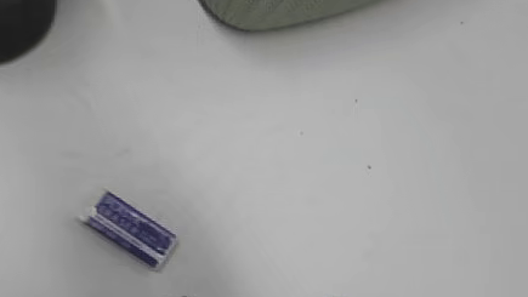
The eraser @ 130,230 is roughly 0.020 metres across.
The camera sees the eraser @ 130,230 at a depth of 0.295 metres.
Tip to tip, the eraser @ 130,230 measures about 0.044 metres.
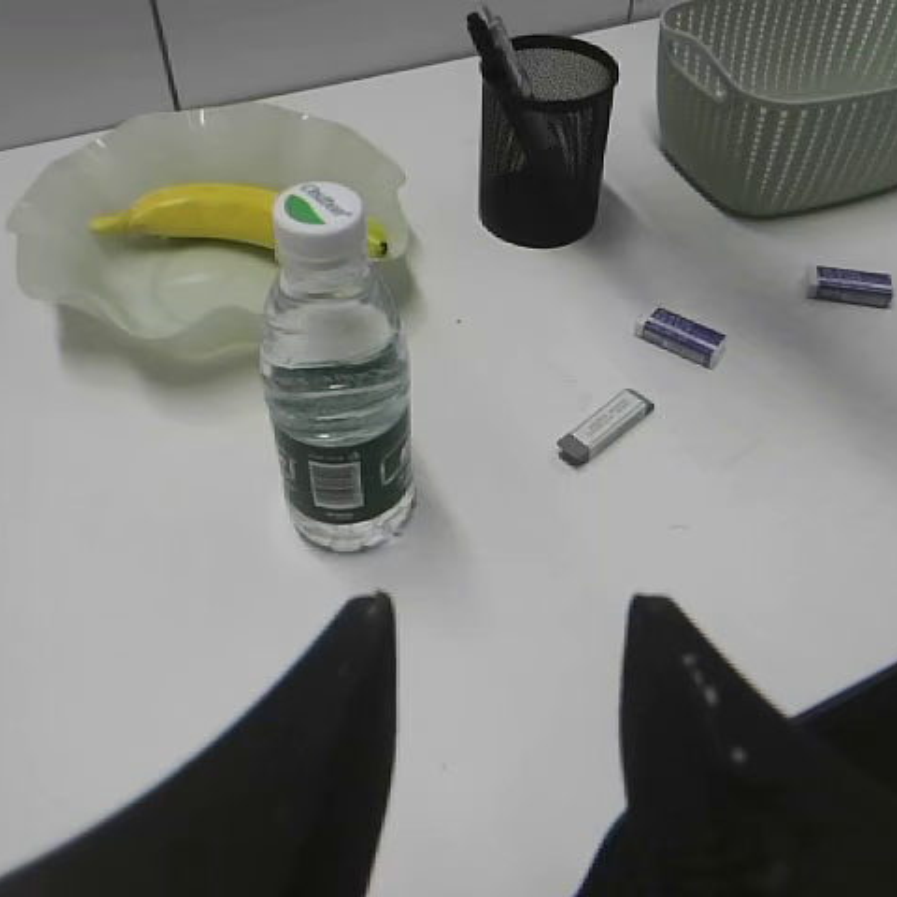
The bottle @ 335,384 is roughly 0.055 metres across.
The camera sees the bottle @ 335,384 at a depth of 0.338 metres.
